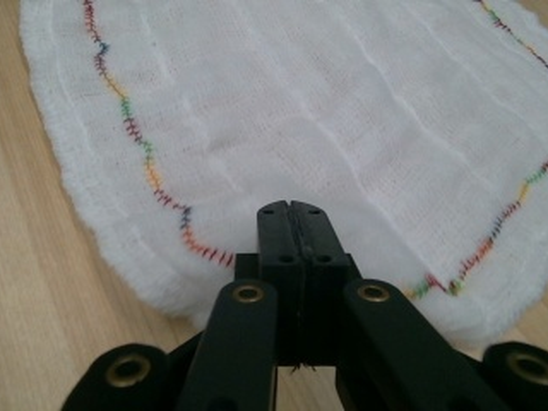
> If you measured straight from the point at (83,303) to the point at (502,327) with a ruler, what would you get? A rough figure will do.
0.14 metres
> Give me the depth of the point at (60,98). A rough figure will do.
0.14 metres
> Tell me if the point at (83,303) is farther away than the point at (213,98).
No
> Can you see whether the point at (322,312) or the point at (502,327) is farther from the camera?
The point at (502,327)
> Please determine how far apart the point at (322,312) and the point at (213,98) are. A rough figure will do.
0.11 metres
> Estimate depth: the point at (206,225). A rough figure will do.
0.13 metres
